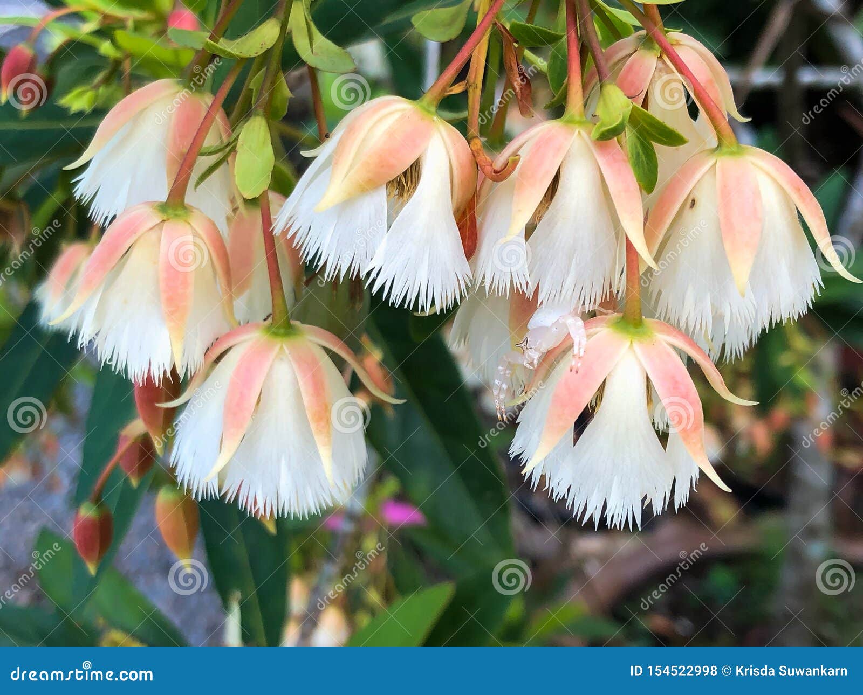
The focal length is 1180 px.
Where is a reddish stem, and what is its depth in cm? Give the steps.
Pixel: (200, 140)
Edges: (169, 203), (240, 60)
Size in the image = sqrt((240 - 169)^2 + (203 - 60)^2) = 160 px
True size: about 2.0 cm
Depth = focal length * true size / size in the image = 1180 * 2.0 / 160 = 14.8 cm
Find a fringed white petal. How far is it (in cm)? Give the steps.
Pixel: (701, 278)
Edges: (697, 183), (717, 356)
Size in the image = sqrt((717 - 697)^2 + (356 - 183)^2) = 174 px
True size: about 2.1 cm
Depth = focal length * true size / size in the image = 1180 * 2.1 / 174 = 14.2 cm
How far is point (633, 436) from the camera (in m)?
0.14
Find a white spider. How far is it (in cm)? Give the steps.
Pixel: (539, 345)
Edges: (493, 393), (576, 313)
Size in the image = sqrt((576 - 493)^2 + (393 - 313)^2) = 115 px
True size: about 1.4 cm
Depth = focal length * true size / size in the image = 1180 * 1.4 / 115 = 14.4 cm
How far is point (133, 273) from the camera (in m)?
0.15
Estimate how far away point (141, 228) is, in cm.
14.6
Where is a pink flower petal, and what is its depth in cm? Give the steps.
Pixel: (677, 398)
Edges: (648, 338), (726, 492)
Size in the image = sqrt((726 - 648)^2 + (492 - 338)^2) = 173 px
True size: about 2.0 cm
Depth = focal length * true size / size in the image = 1180 * 2.0 / 173 = 13.6 cm
